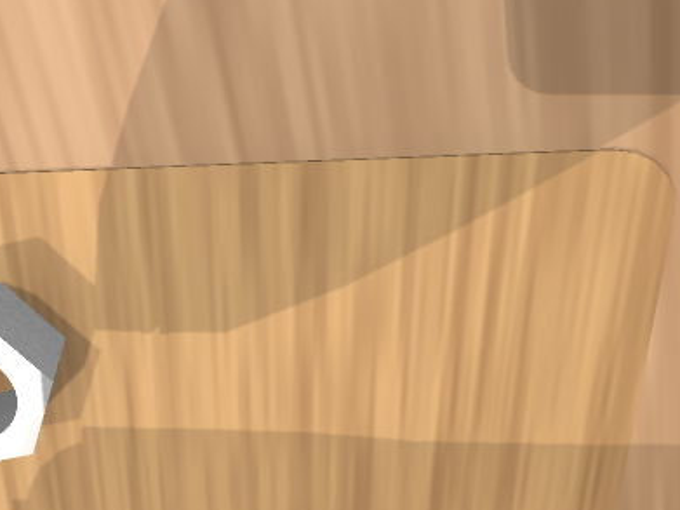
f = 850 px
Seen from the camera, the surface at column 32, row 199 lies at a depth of 0.097 metres.
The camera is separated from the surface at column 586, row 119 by 0.104 metres.
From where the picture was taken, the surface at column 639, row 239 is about 0.111 metres away.
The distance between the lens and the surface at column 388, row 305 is 0.110 metres.
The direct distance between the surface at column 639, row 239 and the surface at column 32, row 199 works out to 0.074 metres.
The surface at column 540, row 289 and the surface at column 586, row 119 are 0.022 metres apart.
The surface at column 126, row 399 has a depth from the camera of 0.111 metres.
